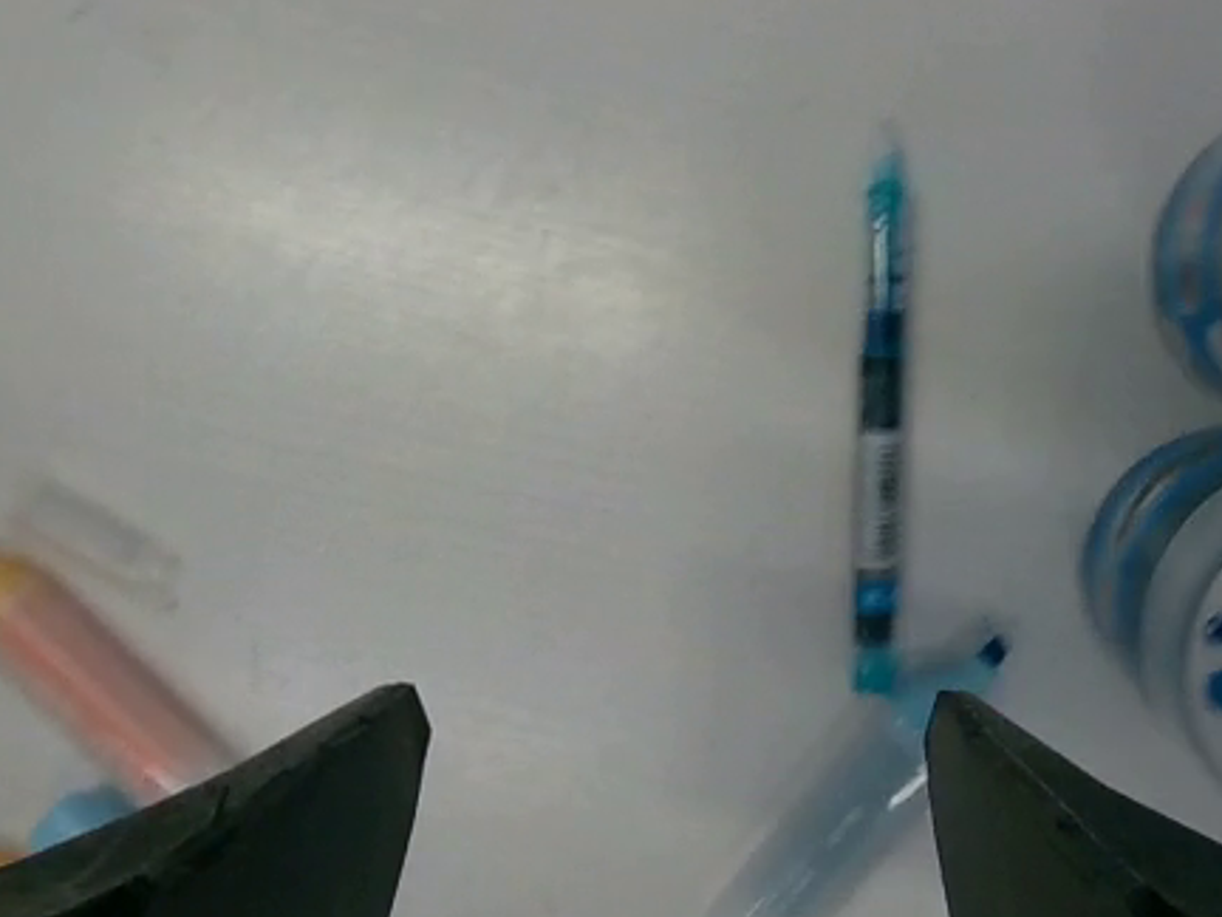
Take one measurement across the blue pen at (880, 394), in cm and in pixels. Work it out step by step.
Actual size ≈ 11.9 cm
Endpoints: (874, 692), (886, 146)
Apparent size = √((886 − 874)² + (692 − 146)²) = 546 px
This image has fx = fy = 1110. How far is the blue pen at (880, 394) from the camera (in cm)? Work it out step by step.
Depth = focal length × actual size ÷ apparent size = 1110 × 11.9 ÷ 546 = 24.2 cm
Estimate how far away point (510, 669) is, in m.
0.27
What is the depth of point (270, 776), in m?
0.11
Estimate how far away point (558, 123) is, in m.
0.24
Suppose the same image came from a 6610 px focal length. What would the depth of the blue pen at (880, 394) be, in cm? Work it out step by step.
Depth = focal length × actual size ÷ apparent size = 6610 × 11.9 ÷ 546 = 144.1 cm
